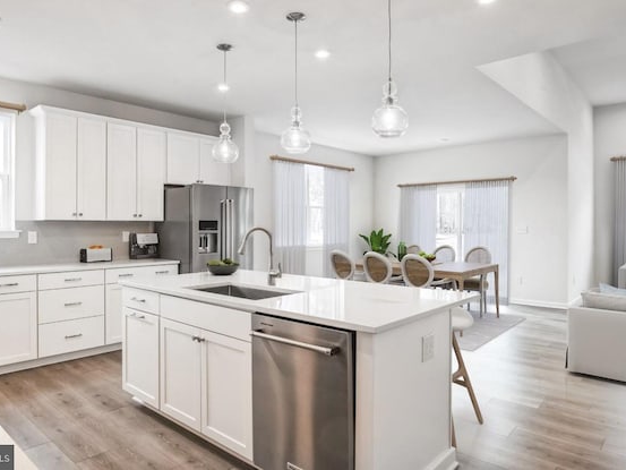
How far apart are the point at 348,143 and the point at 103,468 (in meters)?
6.18

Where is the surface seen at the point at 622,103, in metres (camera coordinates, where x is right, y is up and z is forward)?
(5.17, 2.20, 7.63)

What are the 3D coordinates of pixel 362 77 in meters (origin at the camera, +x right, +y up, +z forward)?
(0.46, 1.47, 4.17)

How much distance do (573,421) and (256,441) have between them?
2073 millimetres

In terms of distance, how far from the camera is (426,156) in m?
8.31

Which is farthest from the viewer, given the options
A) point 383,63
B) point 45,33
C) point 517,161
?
point 517,161

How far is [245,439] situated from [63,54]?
324cm

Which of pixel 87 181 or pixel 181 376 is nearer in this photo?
pixel 181 376

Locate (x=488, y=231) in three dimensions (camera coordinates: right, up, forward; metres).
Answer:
(2.92, 0.06, 7.54)

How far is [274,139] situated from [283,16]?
13.0ft

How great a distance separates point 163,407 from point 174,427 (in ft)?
0.49

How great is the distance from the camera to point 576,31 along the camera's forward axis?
10.5 ft

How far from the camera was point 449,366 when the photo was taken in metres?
2.38

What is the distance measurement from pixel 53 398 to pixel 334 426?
7.90 feet

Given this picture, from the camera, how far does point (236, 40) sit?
3.30 m

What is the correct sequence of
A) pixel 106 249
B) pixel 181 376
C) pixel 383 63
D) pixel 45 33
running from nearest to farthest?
pixel 181 376 < pixel 45 33 < pixel 383 63 < pixel 106 249

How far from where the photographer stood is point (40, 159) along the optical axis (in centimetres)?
409

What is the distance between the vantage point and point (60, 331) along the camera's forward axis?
12.9ft

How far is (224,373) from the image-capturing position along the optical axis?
7.60 feet

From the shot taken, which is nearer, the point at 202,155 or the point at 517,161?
the point at 202,155

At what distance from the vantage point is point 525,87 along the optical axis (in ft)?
16.8

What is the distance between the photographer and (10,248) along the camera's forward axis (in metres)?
4.08

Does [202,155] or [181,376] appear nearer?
[181,376]
